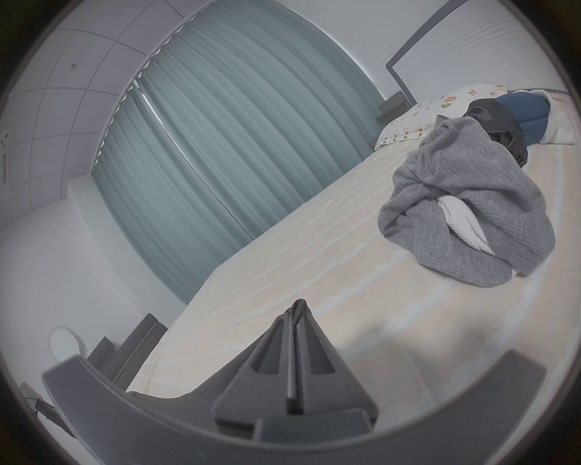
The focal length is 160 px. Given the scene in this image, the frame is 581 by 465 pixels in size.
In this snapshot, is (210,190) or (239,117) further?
(210,190)

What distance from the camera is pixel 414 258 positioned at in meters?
0.17

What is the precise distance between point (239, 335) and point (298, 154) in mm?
1262

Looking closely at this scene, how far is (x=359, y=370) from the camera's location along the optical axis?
107mm

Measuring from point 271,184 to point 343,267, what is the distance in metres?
1.14

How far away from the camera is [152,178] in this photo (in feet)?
4.12

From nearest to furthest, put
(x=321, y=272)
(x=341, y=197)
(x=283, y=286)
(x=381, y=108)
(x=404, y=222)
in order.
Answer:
(x=404, y=222), (x=321, y=272), (x=283, y=286), (x=341, y=197), (x=381, y=108)

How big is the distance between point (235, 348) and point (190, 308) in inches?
26.70

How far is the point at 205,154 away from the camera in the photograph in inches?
46.51

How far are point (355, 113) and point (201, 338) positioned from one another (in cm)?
172.8

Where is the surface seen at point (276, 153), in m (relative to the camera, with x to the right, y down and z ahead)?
(-0.112, -0.645, 1.191)

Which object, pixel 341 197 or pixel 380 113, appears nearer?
pixel 341 197

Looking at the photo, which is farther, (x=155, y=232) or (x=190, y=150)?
(x=155, y=232)

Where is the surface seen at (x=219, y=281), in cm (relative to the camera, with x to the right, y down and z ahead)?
(-38.3, 26.4, 78.6)

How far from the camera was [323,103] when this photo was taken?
107.6 cm

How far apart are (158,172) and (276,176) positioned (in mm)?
1233

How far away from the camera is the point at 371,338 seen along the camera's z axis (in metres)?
0.13

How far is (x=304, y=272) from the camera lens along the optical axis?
1.056ft

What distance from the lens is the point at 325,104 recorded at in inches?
42.52

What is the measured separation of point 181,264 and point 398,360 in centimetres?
208.6

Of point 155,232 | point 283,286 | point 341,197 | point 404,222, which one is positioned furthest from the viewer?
point 155,232

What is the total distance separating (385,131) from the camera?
0.74 meters

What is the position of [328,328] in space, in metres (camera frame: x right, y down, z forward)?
(0.047, 0.118, 0.172)
